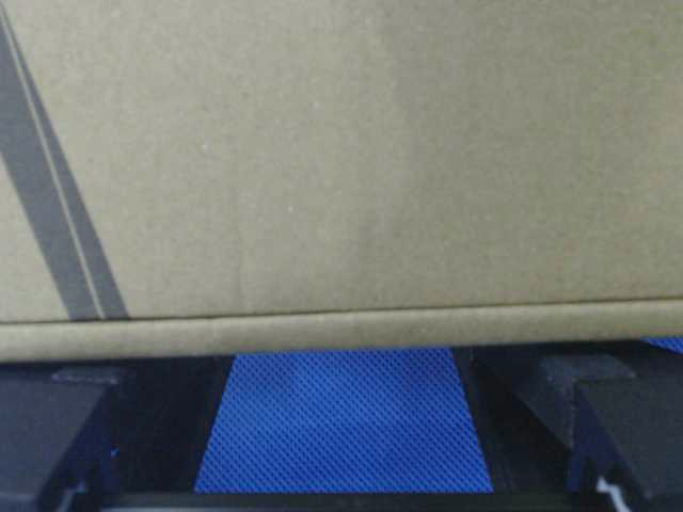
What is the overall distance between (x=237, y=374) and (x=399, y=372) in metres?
0.042

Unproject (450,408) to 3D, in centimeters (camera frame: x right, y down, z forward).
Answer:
(3.0, 3.7, 18.0)

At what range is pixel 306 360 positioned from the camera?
0.178 metres

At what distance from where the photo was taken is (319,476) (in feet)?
0.592

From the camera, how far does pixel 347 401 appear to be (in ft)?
0.588

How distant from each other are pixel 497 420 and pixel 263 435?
7.3cm

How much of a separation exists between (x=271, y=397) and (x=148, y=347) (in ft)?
0.301

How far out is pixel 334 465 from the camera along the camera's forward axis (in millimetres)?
181

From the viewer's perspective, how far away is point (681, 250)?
0.281ft

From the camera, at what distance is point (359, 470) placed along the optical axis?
181mm

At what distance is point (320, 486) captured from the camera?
180mm

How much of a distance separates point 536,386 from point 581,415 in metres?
0.014

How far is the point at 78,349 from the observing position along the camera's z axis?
90mm

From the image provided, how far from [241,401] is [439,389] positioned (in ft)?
0.167

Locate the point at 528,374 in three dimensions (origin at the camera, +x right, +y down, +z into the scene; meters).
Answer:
(0.029, 0.016, 0.105)

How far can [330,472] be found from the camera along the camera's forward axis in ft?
0.593

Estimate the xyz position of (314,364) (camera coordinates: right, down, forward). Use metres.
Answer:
(-0.006, 0.025, 0.178)
